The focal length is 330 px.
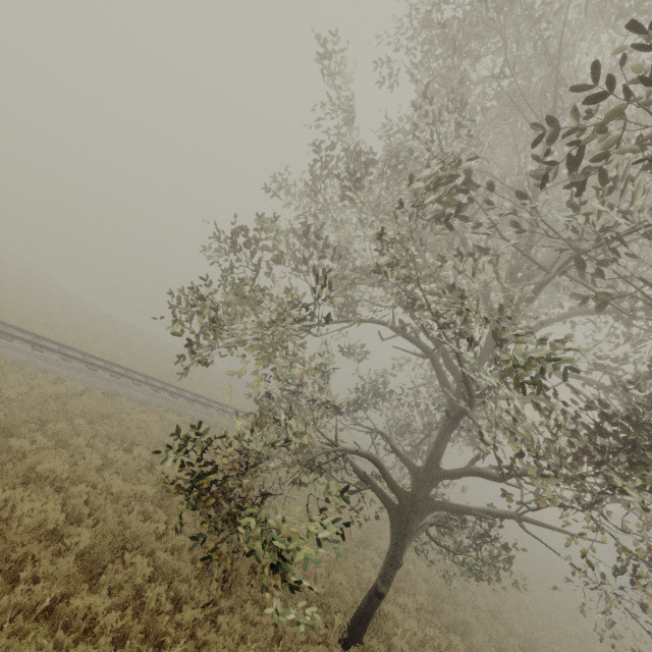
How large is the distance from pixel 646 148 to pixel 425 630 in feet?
40.0

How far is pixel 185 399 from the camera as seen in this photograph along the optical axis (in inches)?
748

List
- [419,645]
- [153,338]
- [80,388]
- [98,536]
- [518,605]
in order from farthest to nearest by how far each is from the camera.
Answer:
[153,338] → [518,605] → [80,388] → [419,645] → [98,536]

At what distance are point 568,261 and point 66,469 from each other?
1171cm

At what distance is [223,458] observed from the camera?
18.5ft

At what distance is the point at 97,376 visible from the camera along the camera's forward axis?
15016mm

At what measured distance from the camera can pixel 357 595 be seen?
31.7 ft

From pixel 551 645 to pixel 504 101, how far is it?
2069 cm

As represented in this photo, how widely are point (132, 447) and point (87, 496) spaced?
404 centimetres

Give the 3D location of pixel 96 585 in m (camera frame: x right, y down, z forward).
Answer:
(-4.07, 4.60, 5.78)

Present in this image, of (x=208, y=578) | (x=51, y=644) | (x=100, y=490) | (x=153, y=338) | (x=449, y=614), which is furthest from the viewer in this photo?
(x=153, y=338)

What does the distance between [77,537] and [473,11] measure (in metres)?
12.9

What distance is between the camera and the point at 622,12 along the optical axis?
6.13m

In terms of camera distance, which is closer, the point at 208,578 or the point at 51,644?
the point at 51,644

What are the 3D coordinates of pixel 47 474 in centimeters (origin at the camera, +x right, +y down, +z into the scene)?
(-638, 340, 747)

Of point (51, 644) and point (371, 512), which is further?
point (371, 512)

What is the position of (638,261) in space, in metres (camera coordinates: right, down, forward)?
(8.09, -1.68, 8.45)

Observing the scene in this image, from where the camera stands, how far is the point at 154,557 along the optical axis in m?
7.02

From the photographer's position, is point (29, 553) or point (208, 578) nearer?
point (29, 553)

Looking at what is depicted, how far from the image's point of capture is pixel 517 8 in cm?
586

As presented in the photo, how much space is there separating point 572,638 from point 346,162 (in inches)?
939

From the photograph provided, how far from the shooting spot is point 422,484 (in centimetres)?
852

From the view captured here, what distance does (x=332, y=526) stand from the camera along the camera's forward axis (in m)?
4.85
